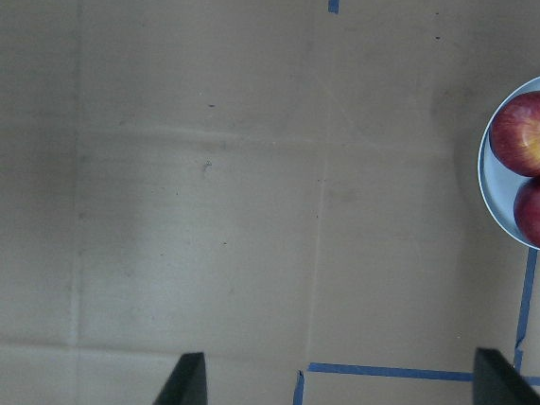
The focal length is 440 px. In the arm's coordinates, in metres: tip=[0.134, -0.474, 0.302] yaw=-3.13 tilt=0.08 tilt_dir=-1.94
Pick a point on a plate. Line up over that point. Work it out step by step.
Plate: pixel (492, 192)
Where the gripper would land: (308, 246)
Gap right in the image ≈ 0.192 m
Gap up in the image ≈ 0.053 m
Image right, in the arm's axes = (cos(yaw), sin(yaw)) = (cos(-3.13), sin(-3.13)) = (-1.000, -0.012)
Image up, in the arm's axes = (-sin(yaw), cos(yaw)) = (0.012, -1.000)
Move = gap right · image right + gap up · image up = 0.192 · (-1.000, -0.012) + 0.053 · (0.012, -1.000) = (-0.191, -0.055) m
Goal = tip + move = (0.134, -0.474) + (-0.191, -0.055) = (-0.057, -0.529) m
Distance to move = √((-0.191)² + (-0.055)²) = 0.199 m
Already lined up (within 0.02 m)? 0.199 ≥ 0.02, so no
